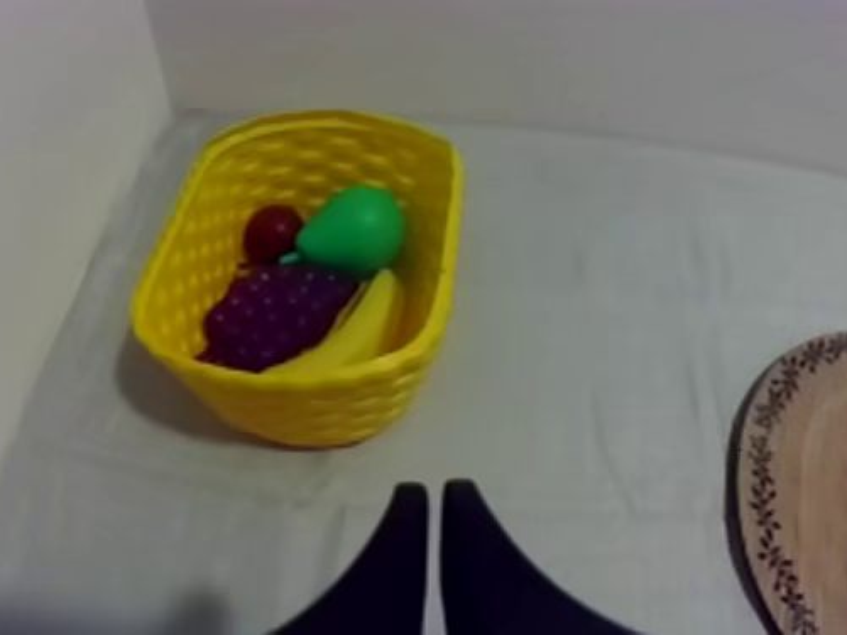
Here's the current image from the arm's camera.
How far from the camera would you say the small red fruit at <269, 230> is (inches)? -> About 18.8in
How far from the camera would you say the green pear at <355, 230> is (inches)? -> About 17.9in
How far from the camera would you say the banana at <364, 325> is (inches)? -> About 16.5in
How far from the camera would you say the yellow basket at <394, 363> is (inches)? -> About 13.7in
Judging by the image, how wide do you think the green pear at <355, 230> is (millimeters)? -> About 68mm
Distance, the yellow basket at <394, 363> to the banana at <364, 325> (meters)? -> About 0.078m
